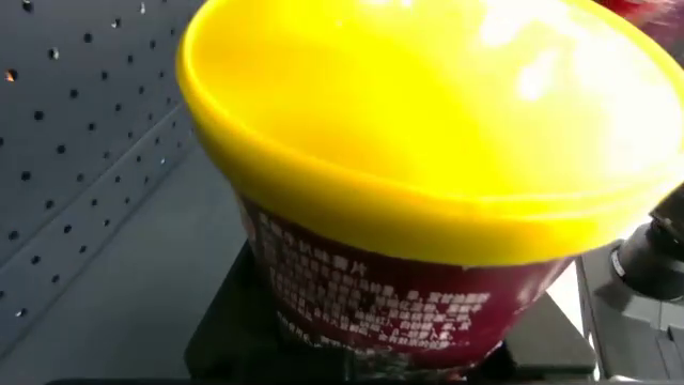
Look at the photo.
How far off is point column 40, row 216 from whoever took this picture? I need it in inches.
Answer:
8.5 inches
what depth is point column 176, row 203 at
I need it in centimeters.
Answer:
30.2 centimeters
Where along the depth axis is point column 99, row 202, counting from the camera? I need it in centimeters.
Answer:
25.7 centimeters
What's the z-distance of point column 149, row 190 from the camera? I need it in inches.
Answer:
12.0 inches
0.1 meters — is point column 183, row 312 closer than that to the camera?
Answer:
nope
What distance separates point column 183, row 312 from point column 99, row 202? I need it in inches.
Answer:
4.1 inches
